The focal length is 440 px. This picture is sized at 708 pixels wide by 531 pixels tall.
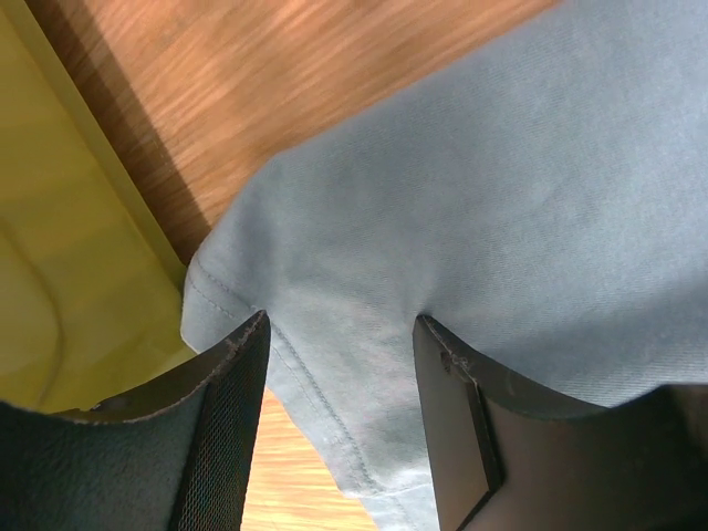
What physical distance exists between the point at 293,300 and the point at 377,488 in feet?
0.329

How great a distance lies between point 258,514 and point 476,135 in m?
0.282

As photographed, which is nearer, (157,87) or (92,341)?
(92,341)

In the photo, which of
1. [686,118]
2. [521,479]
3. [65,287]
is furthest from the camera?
[65,287]

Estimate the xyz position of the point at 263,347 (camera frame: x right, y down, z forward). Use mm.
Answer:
(-28, 25, 134)

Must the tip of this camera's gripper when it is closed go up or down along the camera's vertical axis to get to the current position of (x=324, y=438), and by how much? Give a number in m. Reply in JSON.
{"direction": "down", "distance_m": 0.060}

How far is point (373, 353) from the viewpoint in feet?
0.542

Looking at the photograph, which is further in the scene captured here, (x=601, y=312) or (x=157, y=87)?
(x=157, y=87)

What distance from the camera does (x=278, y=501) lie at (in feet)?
0.874

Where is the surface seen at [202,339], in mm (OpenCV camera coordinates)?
(-55, 26, 157)

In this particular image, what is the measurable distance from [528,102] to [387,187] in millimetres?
45

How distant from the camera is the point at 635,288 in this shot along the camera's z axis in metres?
0.118

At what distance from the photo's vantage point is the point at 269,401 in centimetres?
21.7

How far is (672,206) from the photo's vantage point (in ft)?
0.344

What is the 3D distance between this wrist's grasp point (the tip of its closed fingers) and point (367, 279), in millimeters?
16

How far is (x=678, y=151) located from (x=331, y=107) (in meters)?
0.088

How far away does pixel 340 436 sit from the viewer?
0.636ft

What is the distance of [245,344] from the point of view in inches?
4.46

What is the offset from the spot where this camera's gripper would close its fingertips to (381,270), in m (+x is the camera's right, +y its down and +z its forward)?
(0.012, -0.017, -0.002)

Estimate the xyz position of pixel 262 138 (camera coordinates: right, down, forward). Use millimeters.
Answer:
(-30, -42, 141)

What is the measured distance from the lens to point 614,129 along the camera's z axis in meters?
0.102

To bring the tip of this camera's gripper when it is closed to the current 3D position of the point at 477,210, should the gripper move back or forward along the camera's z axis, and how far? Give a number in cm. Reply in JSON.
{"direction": "back", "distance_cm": 2.4}

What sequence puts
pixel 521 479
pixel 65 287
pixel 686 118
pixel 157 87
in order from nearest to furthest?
pixel 521 479 < pixel 686 118 < pixel 65 287 < pixel 157 87

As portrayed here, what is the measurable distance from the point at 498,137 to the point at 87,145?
122mm

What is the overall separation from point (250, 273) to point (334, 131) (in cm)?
6.5

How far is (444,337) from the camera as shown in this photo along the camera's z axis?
11.9 cm

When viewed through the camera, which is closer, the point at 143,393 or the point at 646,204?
the point at 143,393
